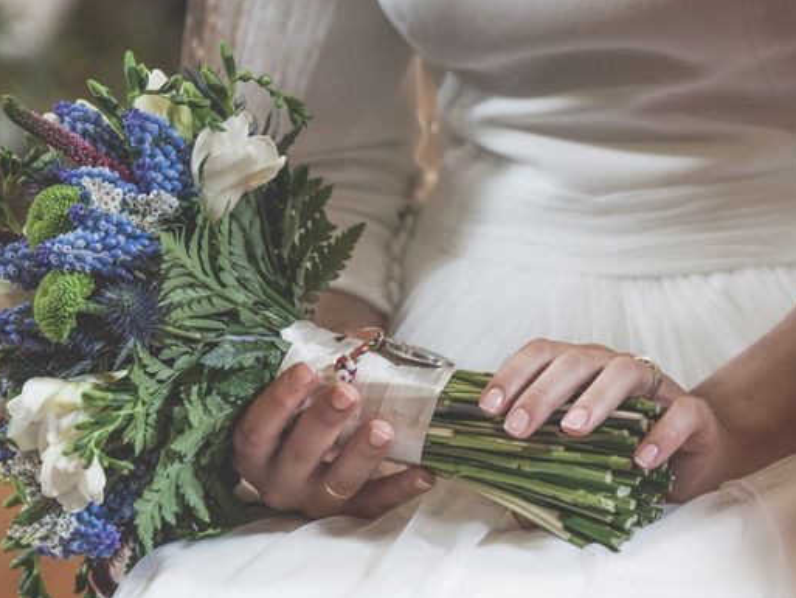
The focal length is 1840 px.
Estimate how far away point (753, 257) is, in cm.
106.3
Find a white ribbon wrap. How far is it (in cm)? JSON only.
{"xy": [374, 387], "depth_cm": 92.7}
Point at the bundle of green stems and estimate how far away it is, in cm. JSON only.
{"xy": [550, 466], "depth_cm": 89.1}
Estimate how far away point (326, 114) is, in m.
1.198
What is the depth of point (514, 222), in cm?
112.2
